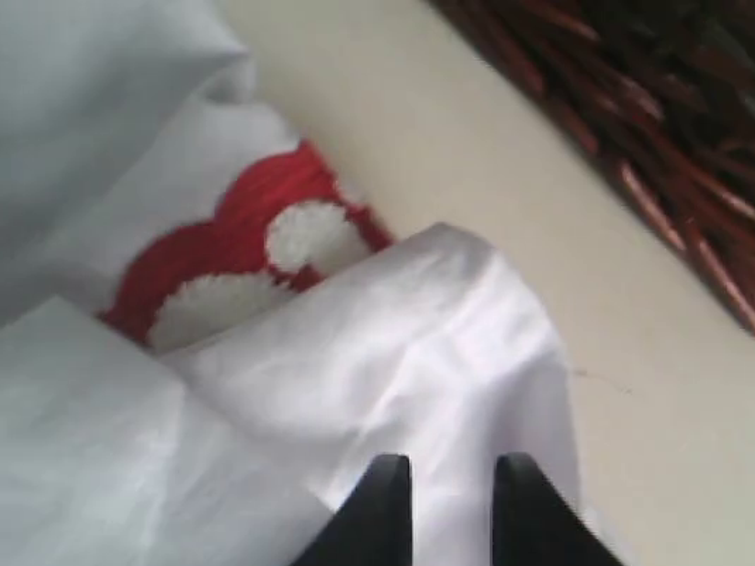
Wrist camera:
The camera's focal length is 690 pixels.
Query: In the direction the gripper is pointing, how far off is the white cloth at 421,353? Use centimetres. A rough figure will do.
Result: 5
